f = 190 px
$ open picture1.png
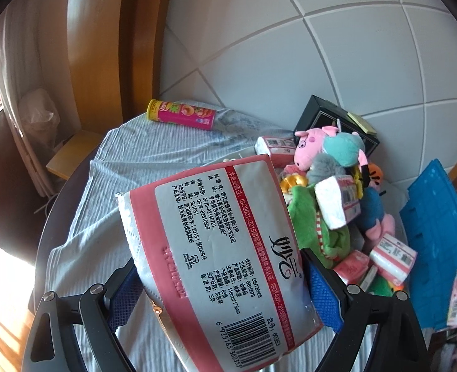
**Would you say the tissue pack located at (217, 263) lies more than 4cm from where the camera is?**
Yep.

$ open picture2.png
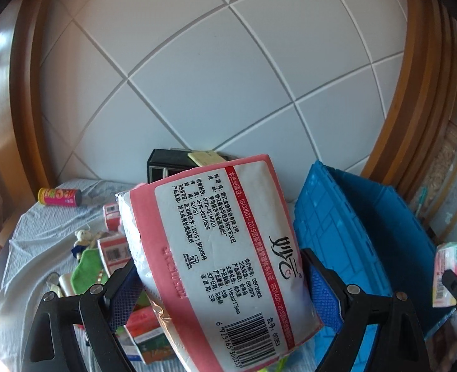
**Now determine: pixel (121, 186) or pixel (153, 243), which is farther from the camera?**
Pixel (121, 186).

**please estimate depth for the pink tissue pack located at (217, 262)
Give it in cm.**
8.3cm.

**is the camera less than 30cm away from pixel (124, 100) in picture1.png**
Nope.

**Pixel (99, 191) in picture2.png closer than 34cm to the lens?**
Nope.

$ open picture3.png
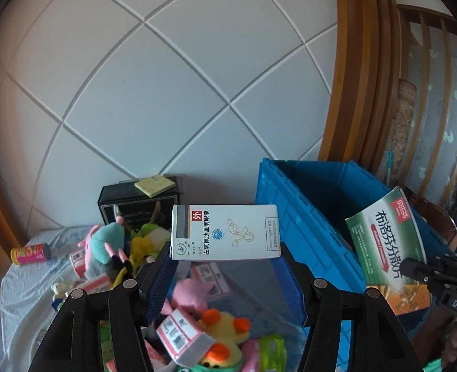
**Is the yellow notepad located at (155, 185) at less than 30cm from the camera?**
Nope.

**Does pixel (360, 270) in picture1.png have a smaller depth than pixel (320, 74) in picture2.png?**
Yep.

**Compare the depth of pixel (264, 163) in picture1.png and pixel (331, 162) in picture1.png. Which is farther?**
Pixel (331, 162) in picture1.png.

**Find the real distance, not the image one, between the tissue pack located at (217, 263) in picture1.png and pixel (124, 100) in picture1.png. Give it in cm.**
77.0cm.

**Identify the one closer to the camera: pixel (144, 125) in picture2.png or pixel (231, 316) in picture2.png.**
Pixel (231, 316) in picture2.png.

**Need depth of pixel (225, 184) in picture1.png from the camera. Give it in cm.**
9.4cm.

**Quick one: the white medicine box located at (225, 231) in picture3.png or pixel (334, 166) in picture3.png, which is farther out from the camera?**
Pixel (334, 166) in picture3.png.

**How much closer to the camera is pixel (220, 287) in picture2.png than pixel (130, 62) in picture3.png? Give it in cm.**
37.5cm.

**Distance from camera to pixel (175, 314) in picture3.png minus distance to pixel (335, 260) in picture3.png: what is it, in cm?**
6.8cm.

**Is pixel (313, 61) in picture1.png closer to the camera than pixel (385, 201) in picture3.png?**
Nope.

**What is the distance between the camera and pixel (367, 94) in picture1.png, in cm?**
51.9cm.

